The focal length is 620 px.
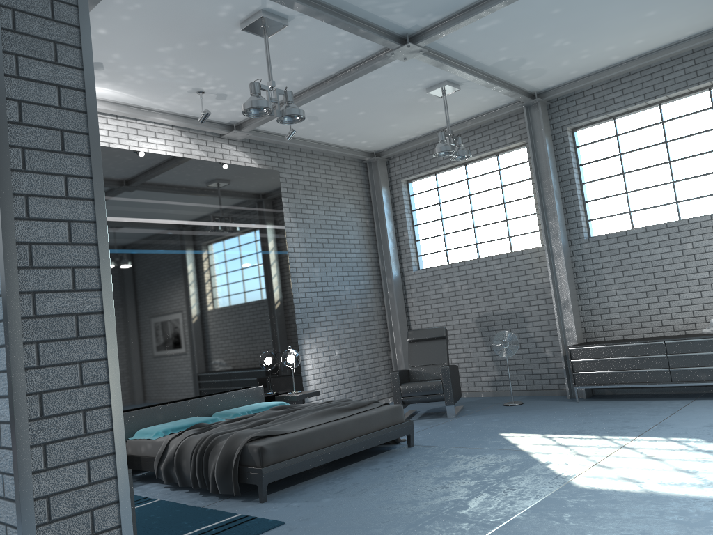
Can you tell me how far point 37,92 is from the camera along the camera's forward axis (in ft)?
6.17

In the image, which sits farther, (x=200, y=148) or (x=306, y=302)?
(x=306, y=302)

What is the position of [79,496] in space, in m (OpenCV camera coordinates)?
(-0.80, 0.66, 1.79)

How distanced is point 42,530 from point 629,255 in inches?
289

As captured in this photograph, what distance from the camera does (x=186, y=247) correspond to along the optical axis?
725 centimetres

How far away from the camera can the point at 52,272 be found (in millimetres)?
1831

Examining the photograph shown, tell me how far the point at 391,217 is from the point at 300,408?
439 cm

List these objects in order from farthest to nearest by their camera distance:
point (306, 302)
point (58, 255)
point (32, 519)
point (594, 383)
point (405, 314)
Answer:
point (405, 314) > point (306, 302) > point (594, 383) > point (58, 255) > point (32, 519)

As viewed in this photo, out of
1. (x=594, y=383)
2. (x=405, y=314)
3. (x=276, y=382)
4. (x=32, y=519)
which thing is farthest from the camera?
(x=405, y=314)

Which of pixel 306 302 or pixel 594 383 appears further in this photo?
pixel 306 302

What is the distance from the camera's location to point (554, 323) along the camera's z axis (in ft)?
27.2

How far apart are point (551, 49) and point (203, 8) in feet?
12.5

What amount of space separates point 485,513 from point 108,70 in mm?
5206

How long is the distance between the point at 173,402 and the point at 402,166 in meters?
5.29

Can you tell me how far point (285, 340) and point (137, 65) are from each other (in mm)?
3822

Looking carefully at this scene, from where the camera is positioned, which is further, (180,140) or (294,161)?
(294,161)

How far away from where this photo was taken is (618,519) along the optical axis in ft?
11.3

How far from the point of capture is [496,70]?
23.7 ft

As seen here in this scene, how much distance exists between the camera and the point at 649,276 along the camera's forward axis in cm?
747

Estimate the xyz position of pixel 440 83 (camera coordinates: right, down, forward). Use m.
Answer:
(1.00, -2.20, 7.38)

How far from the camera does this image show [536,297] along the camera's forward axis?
27.8 ft

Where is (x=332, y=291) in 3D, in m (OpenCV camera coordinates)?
(-0.36, 0.36, 9.15)

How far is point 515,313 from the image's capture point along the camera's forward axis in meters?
8.67
